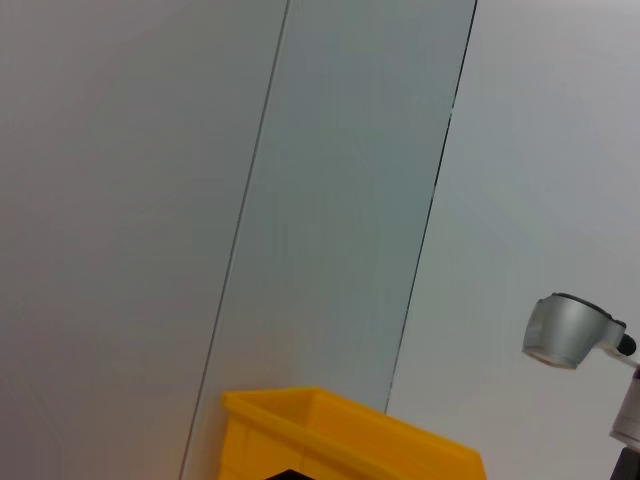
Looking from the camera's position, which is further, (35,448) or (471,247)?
(471,247)

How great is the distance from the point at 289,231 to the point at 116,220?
0.675 feet

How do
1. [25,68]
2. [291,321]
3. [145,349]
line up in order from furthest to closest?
[291,321]
[145,349]
[25,68]

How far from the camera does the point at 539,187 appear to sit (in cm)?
80.4

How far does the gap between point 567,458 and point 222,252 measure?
52.3 cm

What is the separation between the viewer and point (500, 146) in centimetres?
83.4

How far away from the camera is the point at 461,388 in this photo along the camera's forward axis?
2.712ft

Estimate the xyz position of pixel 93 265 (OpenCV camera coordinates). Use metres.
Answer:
(-0.147, 0.015, 0.411)

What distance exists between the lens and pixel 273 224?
569 millimetres

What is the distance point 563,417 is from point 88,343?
59.5 cm

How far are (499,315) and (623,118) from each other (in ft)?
0.953

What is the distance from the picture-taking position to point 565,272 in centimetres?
77.8

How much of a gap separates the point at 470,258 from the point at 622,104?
267mm

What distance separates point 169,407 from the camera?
49.6 centimetres

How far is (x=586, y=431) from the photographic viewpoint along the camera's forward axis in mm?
748

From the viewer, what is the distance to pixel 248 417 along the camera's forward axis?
1.695ft

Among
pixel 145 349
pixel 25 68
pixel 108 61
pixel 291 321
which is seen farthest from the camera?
pixel 291 321

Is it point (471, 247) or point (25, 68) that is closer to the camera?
point (25, 68)

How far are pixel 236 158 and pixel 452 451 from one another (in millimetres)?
319

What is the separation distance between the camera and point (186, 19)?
43.9 cm

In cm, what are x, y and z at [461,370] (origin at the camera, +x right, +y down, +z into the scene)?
(20.0, 17.3, 82.9)

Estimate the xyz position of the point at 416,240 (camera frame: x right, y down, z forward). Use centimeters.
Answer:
(14.5, -0.3, 85.5)

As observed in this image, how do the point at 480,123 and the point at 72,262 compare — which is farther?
the point at 480,123
